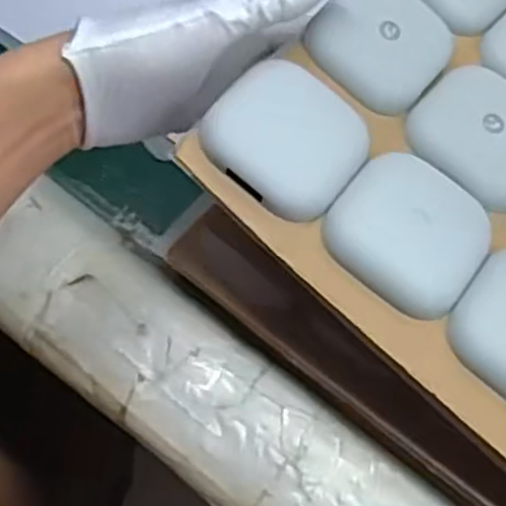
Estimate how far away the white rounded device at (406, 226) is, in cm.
33.9
